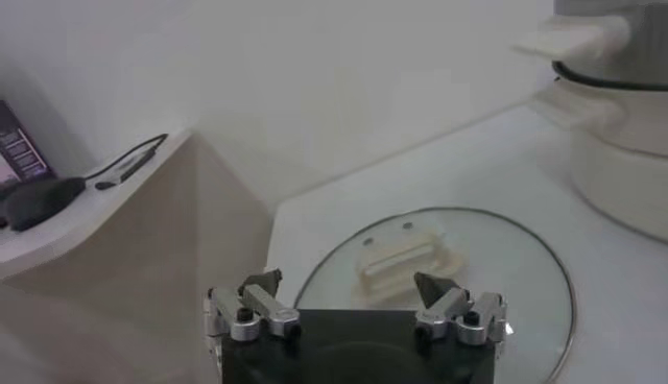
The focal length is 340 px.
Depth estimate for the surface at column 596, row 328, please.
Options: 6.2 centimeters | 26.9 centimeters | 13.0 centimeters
26.9 centimeters
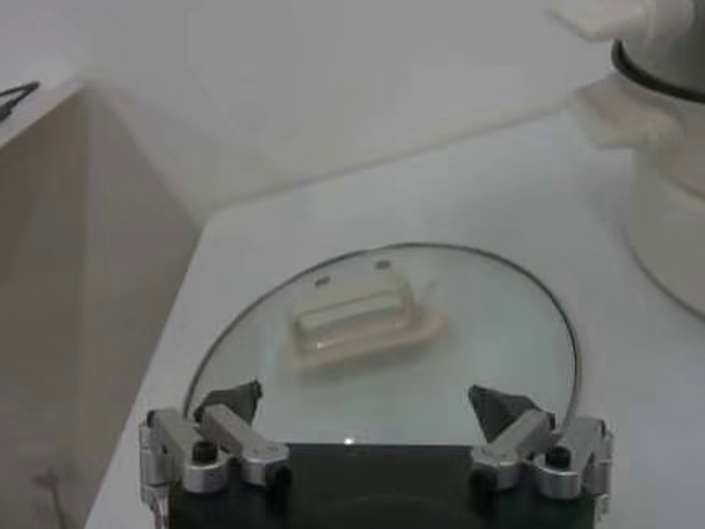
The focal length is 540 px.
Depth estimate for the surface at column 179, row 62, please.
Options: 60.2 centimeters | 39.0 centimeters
60.2 centimeters
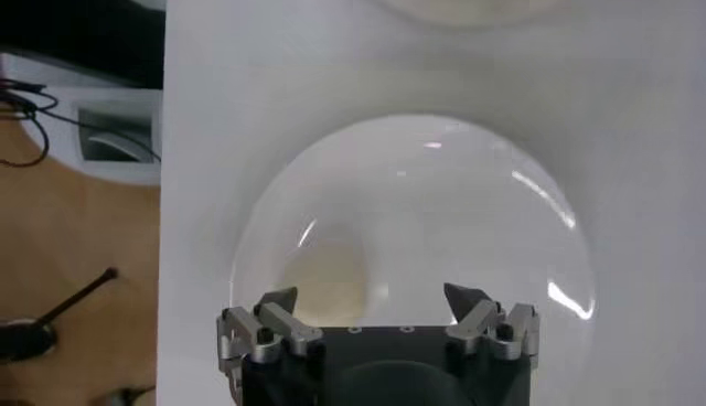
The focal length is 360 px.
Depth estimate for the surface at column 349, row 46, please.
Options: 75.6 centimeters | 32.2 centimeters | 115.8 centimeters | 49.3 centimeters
32.2 centimeters
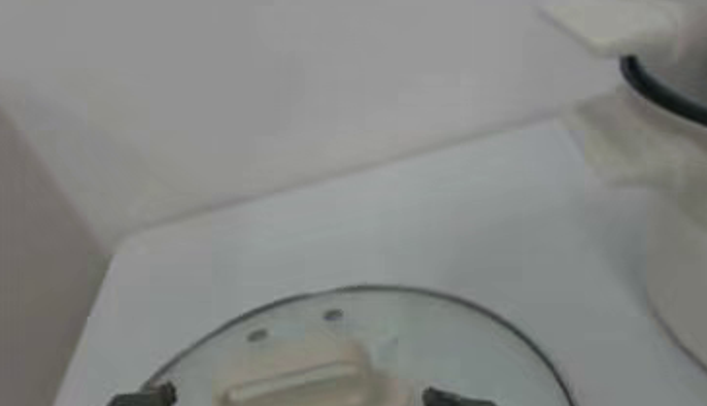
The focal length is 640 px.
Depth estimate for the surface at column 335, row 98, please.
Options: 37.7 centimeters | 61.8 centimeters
61.8 centimeters
